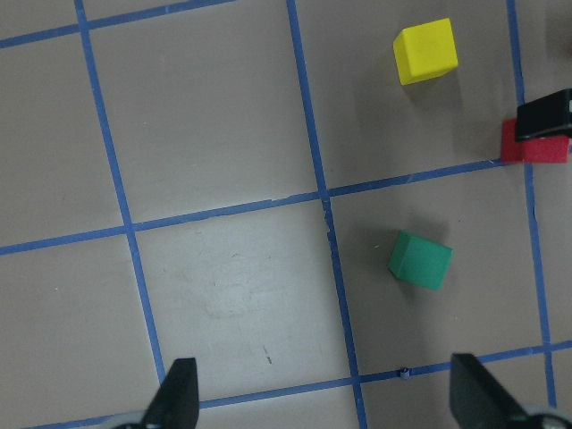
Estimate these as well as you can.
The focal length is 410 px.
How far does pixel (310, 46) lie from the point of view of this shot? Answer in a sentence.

Pixel (310, 46) sits about 47.1 centimetres away.

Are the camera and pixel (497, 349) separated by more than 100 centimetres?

No

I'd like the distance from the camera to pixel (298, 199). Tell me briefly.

About 49.3 centimetres from the camera.

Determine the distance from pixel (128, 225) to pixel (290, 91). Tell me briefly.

Somewhere around 25.1 centimetres.

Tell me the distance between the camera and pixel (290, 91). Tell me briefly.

About 47.8 centimetres.

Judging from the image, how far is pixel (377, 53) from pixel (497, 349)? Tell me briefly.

Best guess: 38.6 centimetres.

